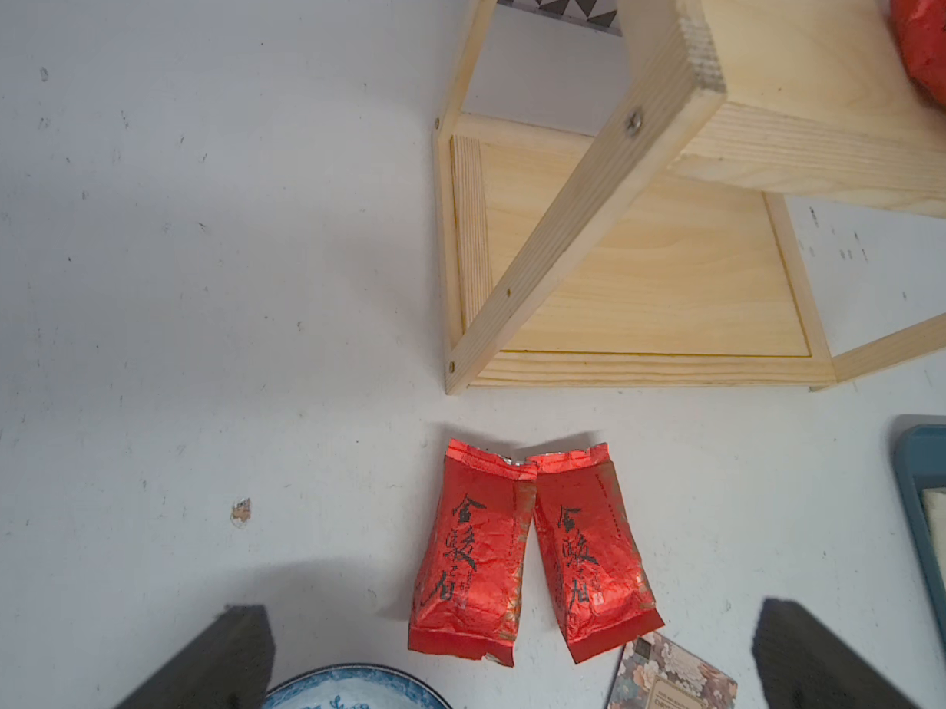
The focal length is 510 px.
What vertical direction in the picture is the blue patterned bowl at x=345, y=708 from the red pkt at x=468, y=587, up or down? Down.
Do you think the red pkt is narrow enough for the gripper fingers if they open to 10 centimeters? Yes.
